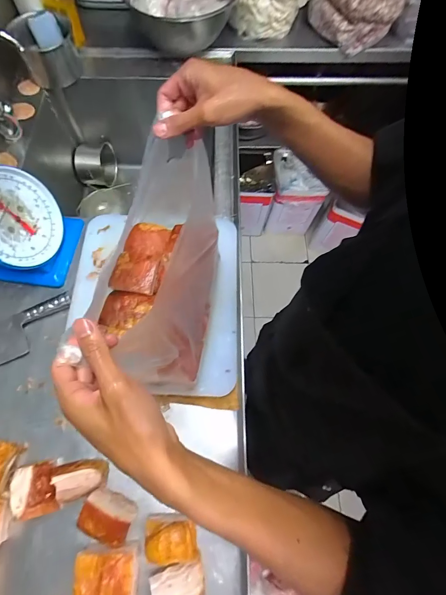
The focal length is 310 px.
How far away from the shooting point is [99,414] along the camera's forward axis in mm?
216

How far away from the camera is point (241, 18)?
0.93 m

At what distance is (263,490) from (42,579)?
47.7 cm

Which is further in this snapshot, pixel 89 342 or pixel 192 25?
pixel 192 25

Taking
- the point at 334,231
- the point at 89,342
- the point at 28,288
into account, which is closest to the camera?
the point at 89,342

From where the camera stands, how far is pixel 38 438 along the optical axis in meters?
0.55

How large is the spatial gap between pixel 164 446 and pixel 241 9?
1.18m

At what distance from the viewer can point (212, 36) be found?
89.2 centimetres

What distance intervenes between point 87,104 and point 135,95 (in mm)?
157

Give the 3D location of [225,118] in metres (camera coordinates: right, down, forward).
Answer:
(0.001, -0.196, 0.342)

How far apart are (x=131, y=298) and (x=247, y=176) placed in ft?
3.51

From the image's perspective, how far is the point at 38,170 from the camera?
98.9 cm

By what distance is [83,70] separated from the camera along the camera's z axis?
893 mm

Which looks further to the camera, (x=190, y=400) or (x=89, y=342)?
(x=190, y=400)

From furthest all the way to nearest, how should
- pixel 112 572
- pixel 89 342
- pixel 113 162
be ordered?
pixel 113 162 > pixel 112 572 > pixel 89 342

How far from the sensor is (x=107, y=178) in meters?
1.20

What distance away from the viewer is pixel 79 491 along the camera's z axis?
497 mm

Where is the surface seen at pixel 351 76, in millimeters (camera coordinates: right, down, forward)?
(432, -755, 1101)

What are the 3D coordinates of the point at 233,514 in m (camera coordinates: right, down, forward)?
(0.006, 0.164, 0.237)

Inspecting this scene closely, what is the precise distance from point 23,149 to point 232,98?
2.690ft

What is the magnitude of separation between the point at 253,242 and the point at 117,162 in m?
0.79

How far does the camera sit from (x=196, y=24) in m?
0.81

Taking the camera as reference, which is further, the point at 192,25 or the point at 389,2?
the point at 389,2
